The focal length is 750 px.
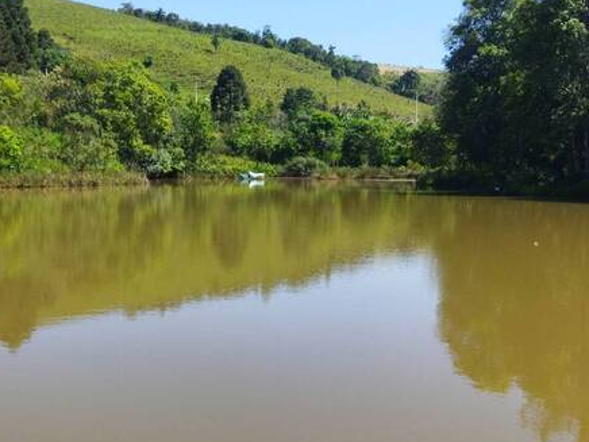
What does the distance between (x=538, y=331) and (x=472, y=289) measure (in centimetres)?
243

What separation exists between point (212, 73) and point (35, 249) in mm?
61128

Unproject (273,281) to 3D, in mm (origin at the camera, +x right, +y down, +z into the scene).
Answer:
(-325, 939, 11510)

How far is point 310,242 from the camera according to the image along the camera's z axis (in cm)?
1641

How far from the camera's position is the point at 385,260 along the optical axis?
1385cm

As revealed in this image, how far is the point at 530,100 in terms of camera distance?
29.5m

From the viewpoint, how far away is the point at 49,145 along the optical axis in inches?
1567

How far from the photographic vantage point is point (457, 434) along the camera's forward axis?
513 cm

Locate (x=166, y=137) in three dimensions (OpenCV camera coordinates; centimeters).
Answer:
(-810, -531, 4734)

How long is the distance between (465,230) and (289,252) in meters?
5.28

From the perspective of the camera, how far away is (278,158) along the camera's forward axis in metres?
58.4

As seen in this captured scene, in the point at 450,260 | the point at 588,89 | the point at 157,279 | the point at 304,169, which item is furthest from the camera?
the point at 304,169

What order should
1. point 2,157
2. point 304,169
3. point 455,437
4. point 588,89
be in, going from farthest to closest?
point 304,169 > point 2,157 > point 588,89 > point 455,437

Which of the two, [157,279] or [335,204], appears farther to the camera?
[335,204]

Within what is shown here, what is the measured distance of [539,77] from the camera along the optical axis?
92.4ft

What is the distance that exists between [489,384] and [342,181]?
150 ft

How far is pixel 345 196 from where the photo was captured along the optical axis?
33.5 metres

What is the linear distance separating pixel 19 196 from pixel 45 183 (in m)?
7.16

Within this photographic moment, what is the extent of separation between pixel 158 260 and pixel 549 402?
29.0 feet

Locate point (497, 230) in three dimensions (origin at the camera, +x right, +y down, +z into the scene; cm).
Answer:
(477, 23, 1778)

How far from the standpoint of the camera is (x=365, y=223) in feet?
67.8

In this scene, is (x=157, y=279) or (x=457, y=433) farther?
(x=157, y=279)

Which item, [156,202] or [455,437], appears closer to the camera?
[455,437]
